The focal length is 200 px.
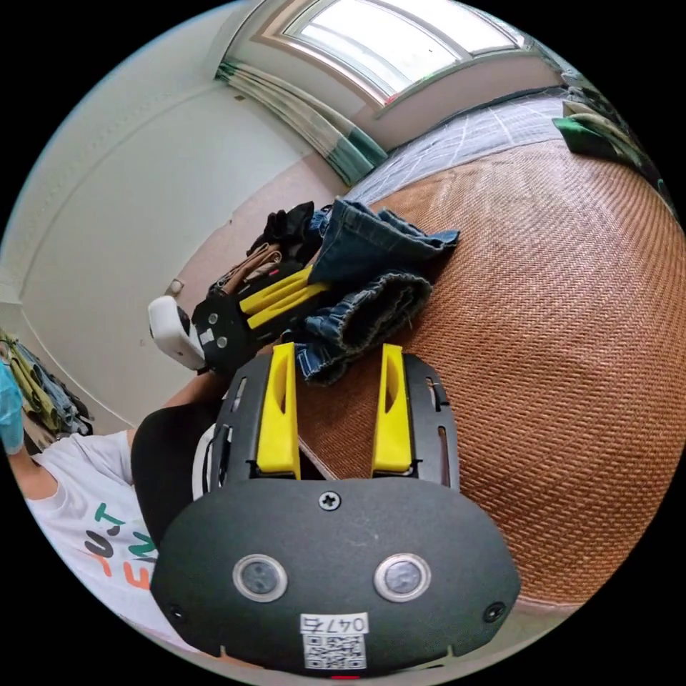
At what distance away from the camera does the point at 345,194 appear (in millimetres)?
1794

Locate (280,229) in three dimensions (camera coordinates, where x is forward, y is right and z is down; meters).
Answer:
(0.748, -0.278, -0.507)

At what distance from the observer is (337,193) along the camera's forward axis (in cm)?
183.6

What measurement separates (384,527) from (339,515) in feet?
0.039

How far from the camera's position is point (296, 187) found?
1.598 m

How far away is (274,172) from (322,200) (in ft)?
1.933

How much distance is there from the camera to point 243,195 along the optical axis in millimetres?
1377

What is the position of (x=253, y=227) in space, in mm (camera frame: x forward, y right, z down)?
(1494, -820, -1074)

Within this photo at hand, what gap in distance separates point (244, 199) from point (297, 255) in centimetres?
130.8

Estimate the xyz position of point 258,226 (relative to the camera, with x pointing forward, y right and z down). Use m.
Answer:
(1.510, -0.780, -1.093)

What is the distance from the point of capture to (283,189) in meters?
1.539

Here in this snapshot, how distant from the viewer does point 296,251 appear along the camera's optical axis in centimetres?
81.1

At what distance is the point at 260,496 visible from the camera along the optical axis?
0.144 feet

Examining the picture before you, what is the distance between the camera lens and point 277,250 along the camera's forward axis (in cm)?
77.5

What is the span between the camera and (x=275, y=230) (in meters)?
0.744

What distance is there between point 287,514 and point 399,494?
0.030m
